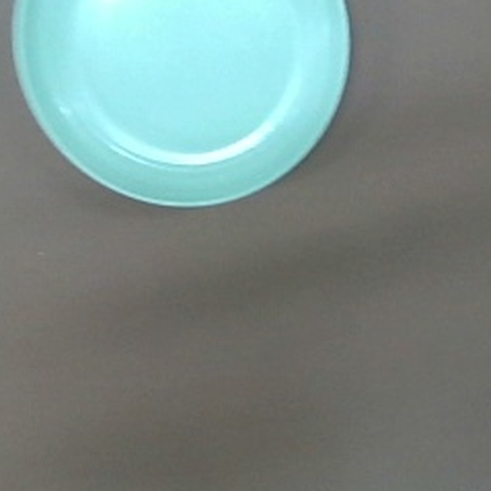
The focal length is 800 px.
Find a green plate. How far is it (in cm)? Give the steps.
Pixel: (183, 42)
Opposite edges: (15, 36), (348, 36)
Size in pixels = 348 - 15 = 333 px
Physical size ≈ 19.8 cm
Distance = focal length · physical size / size in pixels = 800 · 19.8 / 333 = 47.6 cm
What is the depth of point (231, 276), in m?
0.540
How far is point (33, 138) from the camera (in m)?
0.512
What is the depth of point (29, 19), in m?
0.472
